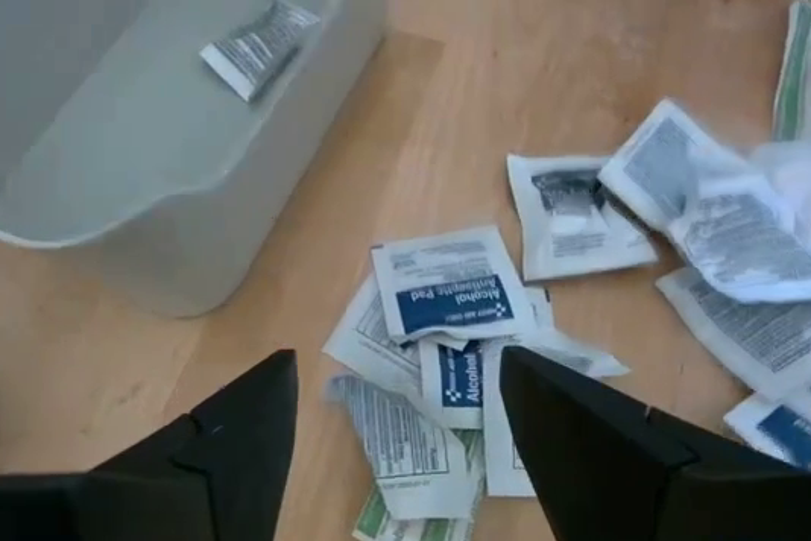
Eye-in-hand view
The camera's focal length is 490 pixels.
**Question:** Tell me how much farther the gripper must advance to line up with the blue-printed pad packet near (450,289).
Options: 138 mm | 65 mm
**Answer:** 65 mm

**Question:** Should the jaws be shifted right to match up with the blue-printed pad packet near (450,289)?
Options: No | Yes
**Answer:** Yes

